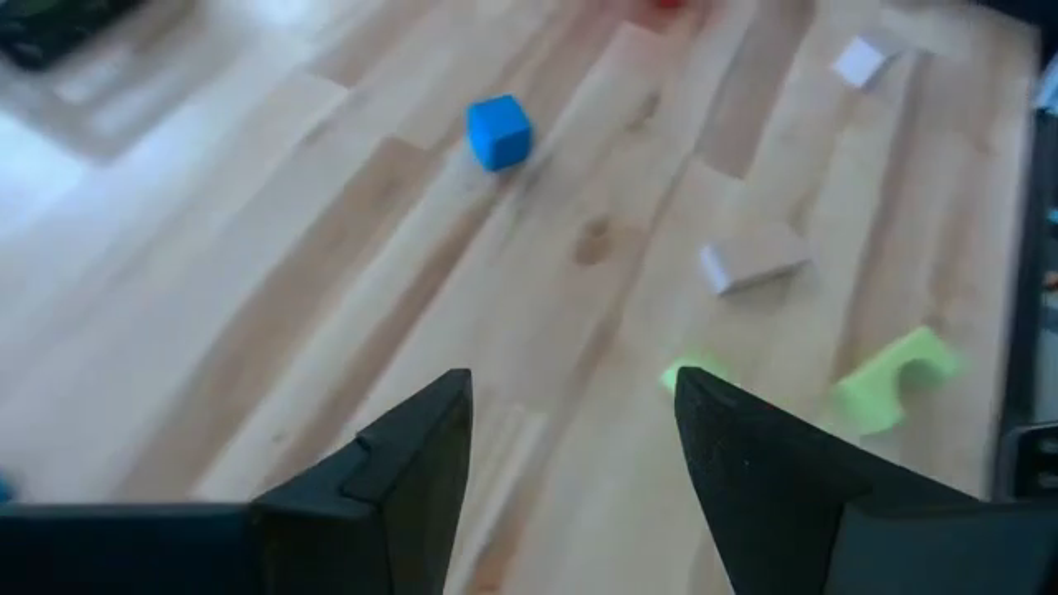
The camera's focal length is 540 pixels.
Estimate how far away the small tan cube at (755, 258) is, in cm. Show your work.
True size ≈ 3.1 cm
Opposite edges: (747, 234), (763, 281)
Size in the image = √((763 − 747)² + (281 − 234)²) = 50 px
Depth = focal length × true size ÷ size in the image = 540 × 3.1 ÷ 50 = 33.5 cm
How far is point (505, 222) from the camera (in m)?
0.330
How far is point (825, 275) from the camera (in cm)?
33.7
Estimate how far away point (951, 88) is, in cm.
42.5
